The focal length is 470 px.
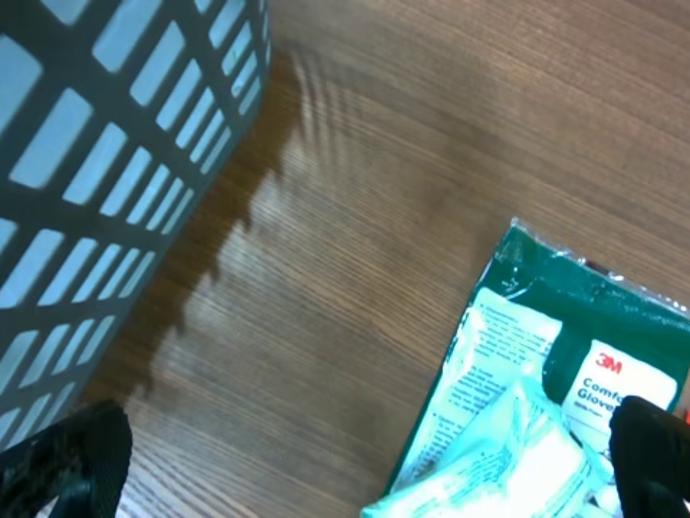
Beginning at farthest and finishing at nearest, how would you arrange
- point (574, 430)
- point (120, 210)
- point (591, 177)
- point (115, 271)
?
point (591, 177)
point (574, 430)
point (115, 271)
point (120, 210)

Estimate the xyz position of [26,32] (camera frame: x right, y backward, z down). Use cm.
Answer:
(-6.5, -10.0, -4.7)

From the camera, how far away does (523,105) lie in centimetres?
29.5

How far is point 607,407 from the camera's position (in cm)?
25.7

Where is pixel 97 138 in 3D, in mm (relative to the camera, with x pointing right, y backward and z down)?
(-72, -141, -35)

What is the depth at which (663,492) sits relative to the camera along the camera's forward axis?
0.08m

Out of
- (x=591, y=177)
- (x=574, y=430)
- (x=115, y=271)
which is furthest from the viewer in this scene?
(x=591, y=177)

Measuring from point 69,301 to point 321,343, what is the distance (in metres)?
0.14

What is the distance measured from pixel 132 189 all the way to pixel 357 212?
0.14m

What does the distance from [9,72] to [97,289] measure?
11.4cm

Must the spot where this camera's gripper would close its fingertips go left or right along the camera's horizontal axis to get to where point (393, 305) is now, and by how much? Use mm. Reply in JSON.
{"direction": "right", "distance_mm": 24}

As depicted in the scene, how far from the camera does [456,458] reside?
0.795 feet

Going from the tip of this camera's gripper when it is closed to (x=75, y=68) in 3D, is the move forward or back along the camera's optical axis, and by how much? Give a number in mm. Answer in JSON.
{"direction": "forward", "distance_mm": 22}

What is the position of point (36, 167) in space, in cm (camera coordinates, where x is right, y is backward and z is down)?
(-7.9, -12.4, -2.3)

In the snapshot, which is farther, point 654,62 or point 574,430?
point 654,62

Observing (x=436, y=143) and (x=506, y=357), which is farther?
(x=436, y=143)

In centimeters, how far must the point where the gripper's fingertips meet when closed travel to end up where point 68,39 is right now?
11.0

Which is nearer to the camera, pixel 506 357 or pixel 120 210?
pixel 120 210

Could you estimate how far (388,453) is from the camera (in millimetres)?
271

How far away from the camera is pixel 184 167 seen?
0.21 meters

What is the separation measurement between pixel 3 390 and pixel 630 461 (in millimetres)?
194

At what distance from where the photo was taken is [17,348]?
163 mm

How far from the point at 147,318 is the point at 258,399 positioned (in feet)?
0.27

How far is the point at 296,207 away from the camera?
28.9cm

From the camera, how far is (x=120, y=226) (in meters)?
0.18

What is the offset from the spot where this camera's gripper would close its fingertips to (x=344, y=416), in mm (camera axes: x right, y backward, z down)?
(-5, -179, 58)

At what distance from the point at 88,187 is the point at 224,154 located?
0.11 metres
